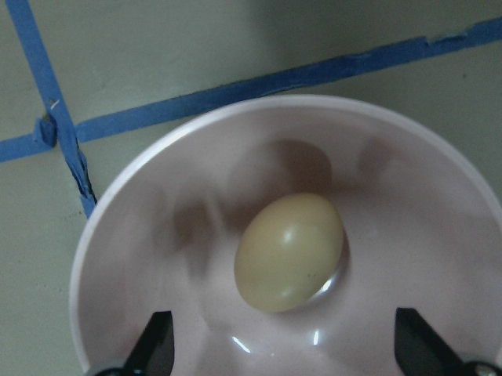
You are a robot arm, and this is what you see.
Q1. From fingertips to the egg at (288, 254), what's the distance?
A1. 33 mm.

